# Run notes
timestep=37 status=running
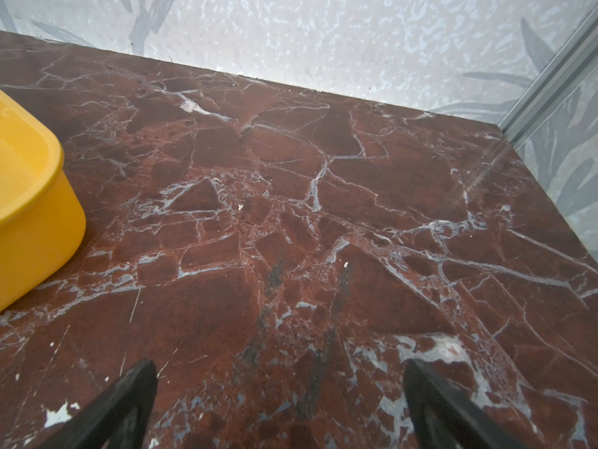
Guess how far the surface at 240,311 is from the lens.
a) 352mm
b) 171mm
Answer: b) 171mm
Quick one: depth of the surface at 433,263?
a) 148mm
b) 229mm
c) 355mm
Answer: b) 229mm
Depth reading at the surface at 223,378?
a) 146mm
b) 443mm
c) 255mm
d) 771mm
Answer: a) 146mm
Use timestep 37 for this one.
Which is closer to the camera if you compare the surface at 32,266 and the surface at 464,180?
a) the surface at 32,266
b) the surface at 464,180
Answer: a) the surface at 32,266
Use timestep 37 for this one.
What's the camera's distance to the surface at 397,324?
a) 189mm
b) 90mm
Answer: a) 189mm
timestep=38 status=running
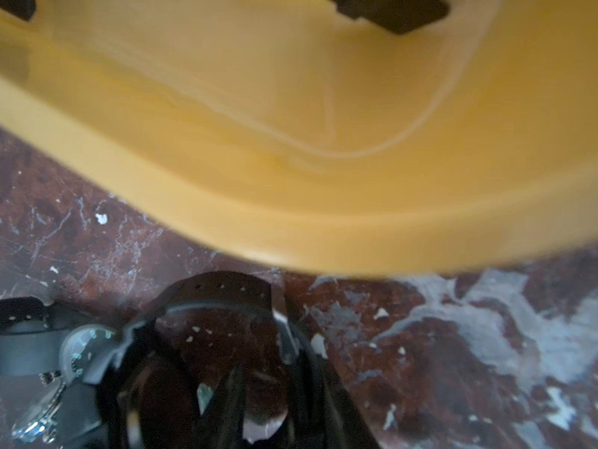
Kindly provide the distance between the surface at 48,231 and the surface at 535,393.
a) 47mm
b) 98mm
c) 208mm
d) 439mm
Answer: c) 208mm
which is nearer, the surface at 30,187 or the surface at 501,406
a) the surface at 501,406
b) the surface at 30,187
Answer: a) the surface at 501,406
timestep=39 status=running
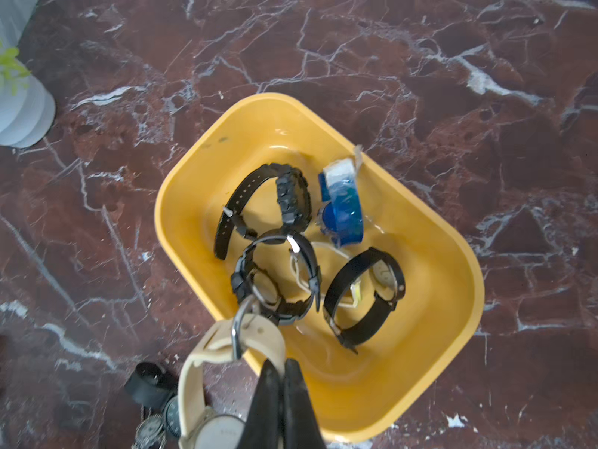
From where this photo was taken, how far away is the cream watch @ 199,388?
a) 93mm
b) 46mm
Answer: a) 93mm
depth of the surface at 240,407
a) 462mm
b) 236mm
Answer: b) 236mm
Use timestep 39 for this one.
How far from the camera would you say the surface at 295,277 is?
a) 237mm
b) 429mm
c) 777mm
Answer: a) 237mm
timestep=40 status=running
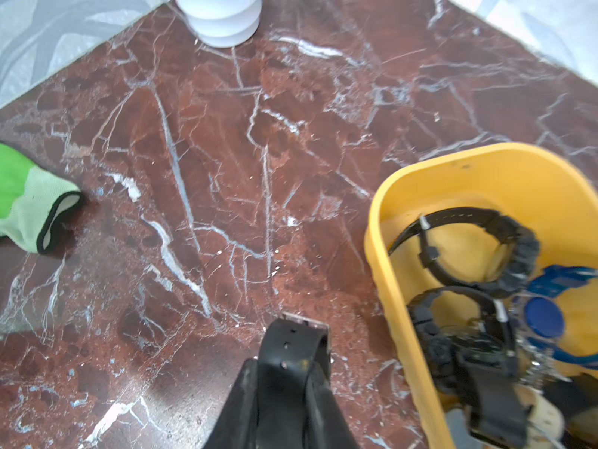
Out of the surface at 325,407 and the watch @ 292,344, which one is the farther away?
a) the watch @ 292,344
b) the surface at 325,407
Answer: a) the watch @ 292,344
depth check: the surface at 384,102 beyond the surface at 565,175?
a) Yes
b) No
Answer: a) Yes
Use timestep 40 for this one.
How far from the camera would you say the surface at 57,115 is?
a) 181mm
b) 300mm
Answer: b) 300mm
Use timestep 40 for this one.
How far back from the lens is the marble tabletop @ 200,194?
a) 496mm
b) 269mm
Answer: b) 269mm
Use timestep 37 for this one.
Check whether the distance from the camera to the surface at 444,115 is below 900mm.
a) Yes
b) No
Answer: a) Yes
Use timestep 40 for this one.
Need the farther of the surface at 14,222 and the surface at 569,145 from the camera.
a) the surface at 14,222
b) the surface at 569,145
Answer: b) the surface at 569,145
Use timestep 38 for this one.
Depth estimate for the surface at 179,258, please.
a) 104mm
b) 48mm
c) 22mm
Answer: a) 104mm
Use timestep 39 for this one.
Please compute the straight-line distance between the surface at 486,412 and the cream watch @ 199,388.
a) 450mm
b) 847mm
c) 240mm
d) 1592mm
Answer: c) 240mm
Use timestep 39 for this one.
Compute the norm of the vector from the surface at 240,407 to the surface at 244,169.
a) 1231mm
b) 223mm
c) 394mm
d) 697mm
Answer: b) 223mm
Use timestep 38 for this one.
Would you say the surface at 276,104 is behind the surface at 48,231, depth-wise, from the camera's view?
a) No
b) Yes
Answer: a) No
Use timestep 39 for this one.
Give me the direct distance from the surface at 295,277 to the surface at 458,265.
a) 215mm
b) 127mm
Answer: b) 127mm
